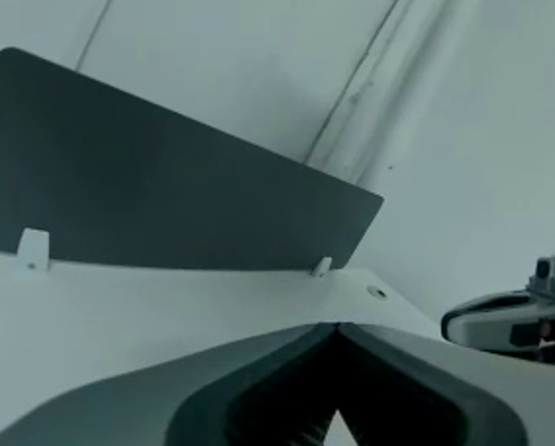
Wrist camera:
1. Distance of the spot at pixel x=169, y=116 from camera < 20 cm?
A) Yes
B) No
B
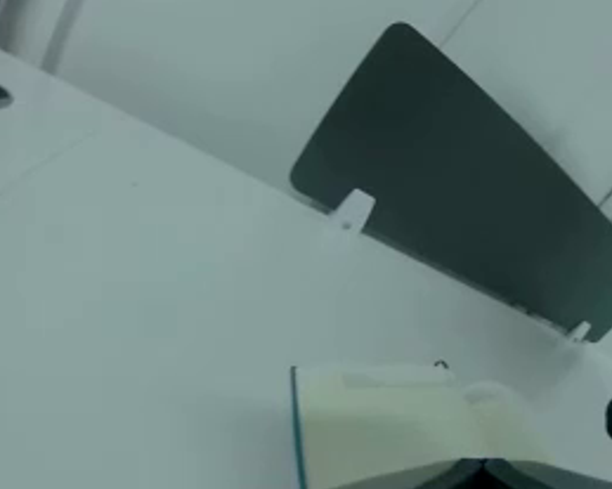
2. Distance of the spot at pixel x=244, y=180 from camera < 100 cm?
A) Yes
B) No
A
